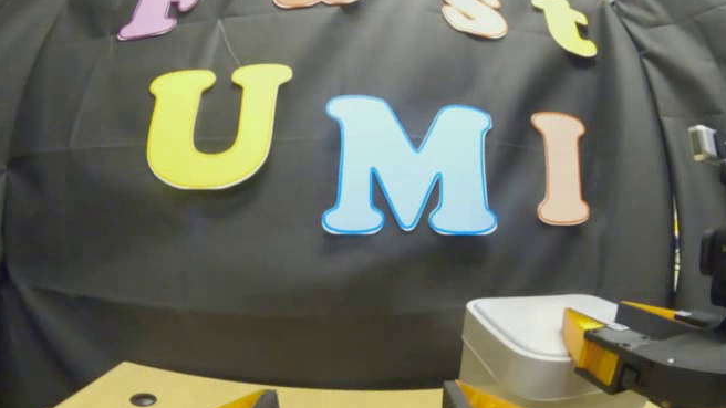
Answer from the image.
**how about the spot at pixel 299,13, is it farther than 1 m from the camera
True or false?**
False.

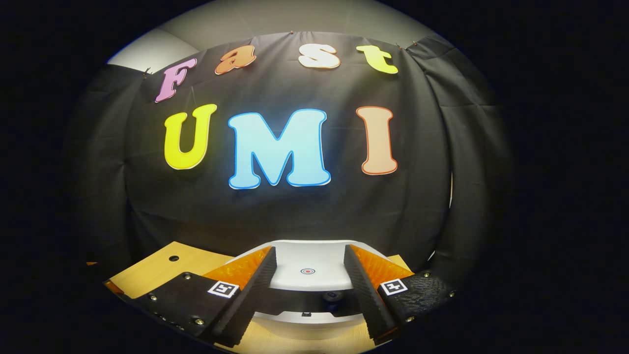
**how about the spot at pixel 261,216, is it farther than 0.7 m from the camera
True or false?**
False.

